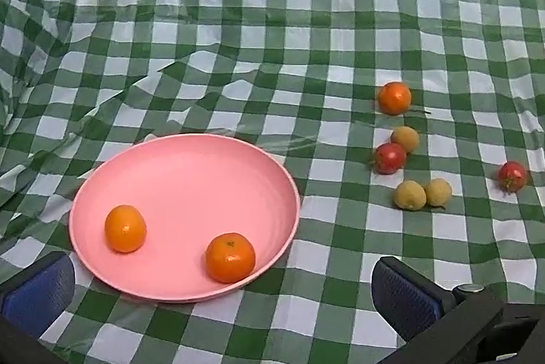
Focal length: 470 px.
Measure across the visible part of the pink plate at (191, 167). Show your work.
Real size ≈ 19.6 cm
Edge pixels: (69, 218), (299, 218)
Size in the image = 299 - 69 = 230 px
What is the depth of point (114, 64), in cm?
61.0
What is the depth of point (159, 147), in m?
0.469
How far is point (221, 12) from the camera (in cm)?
63.9
